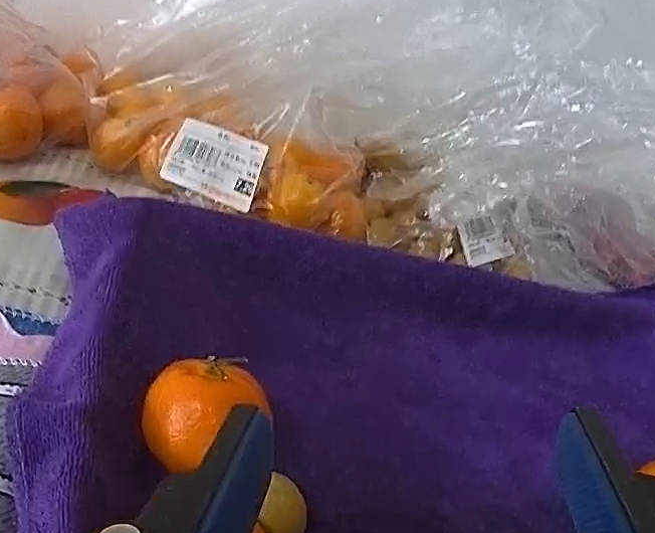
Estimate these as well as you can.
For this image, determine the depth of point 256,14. It's about 12.6 inches away.
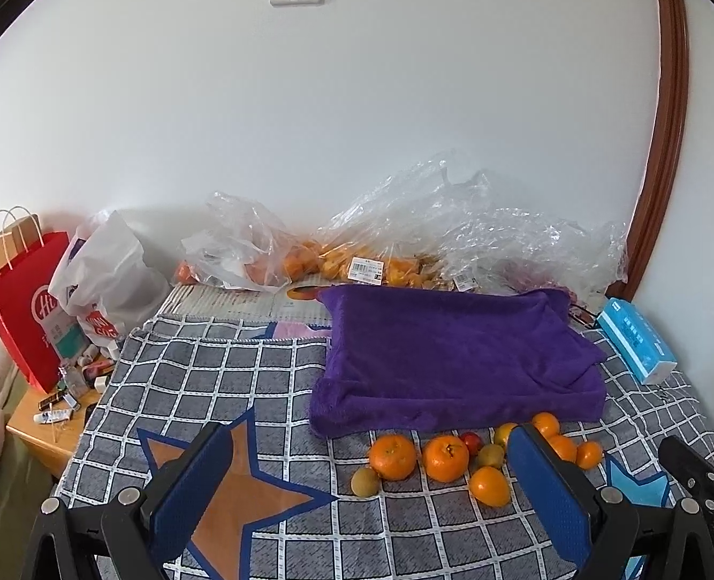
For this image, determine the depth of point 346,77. It's about 18.4 inches away.
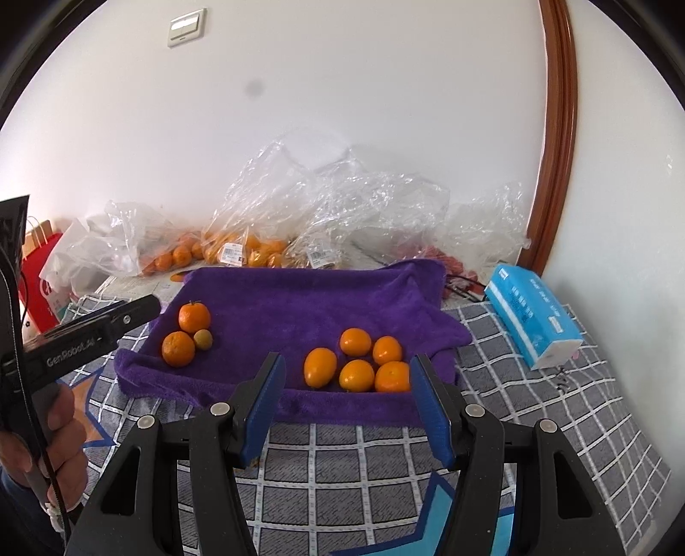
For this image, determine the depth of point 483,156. It's about 17.1 inches away.
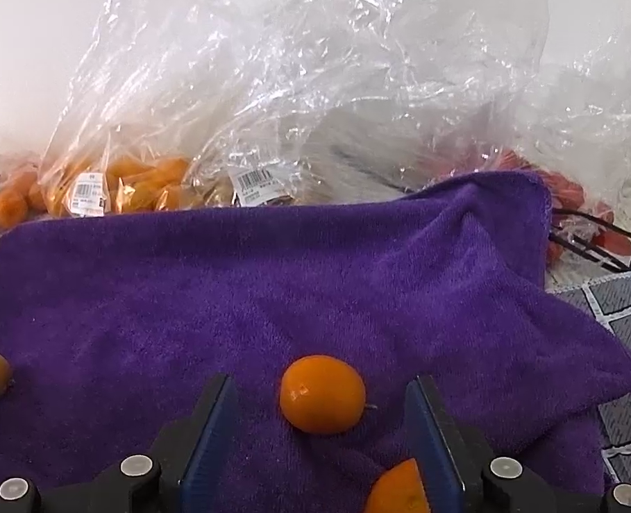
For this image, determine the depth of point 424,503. It's about 4.1 inches away.
